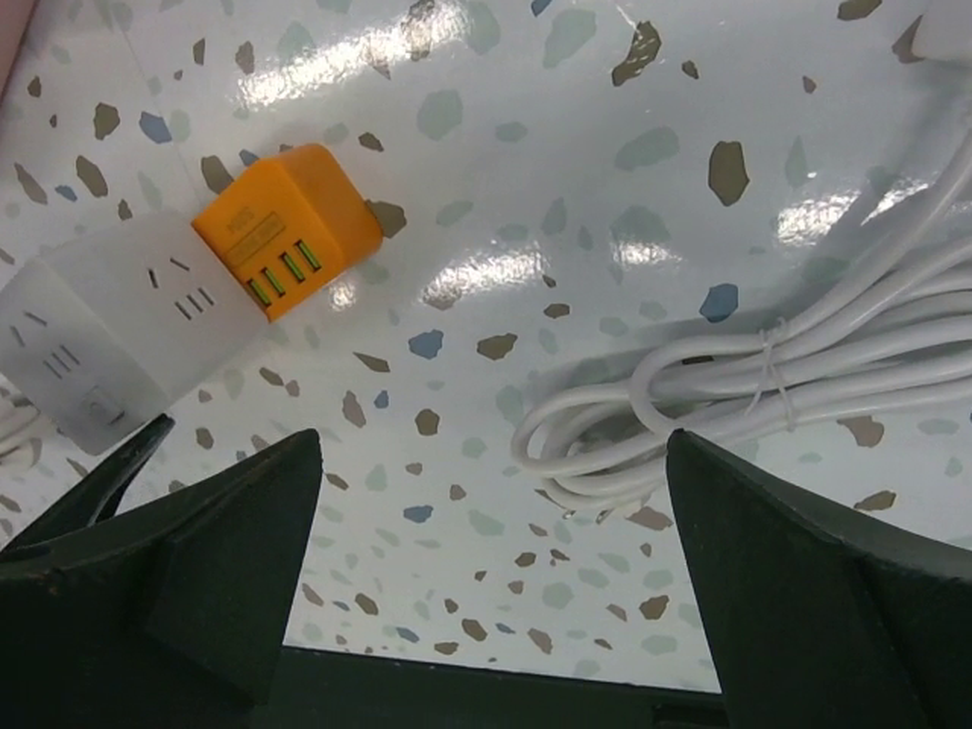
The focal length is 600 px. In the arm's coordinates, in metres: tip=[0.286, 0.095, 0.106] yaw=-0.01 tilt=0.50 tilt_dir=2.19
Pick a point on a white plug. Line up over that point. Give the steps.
White plug: at (126, 315)
Going straight down, the gripper lands at: (573, 308)
Offset right in the image ≈ -0.127 m
Offset up in the image ≈ 0.015 m
Image right, in the arm's axes = (cos(yaw), sin(yaw)) = (cos(-0.01), sin(-0.01)) = (1.000, -0.010)
Image up, in the arm's axes = (-sin(yaw), cos(yaw)) = (0.010, 1.000)
Move = offset right * image right + offset up * image up = -0.127 * (1.000, -0.010) + 0.015 * (0.010, 1.000) = (-0.127, 0.016) m
Goal = tip + move = (0.286, 0.095) + (-0.127, 0.016) = (0.159, 0.111) m
Distance to move = sqrt((-0.127)^2 + 0.016^2) = 0.128 m
Lined up to begin with (within 0.02 m)? 0.128 >= 0.02, so no
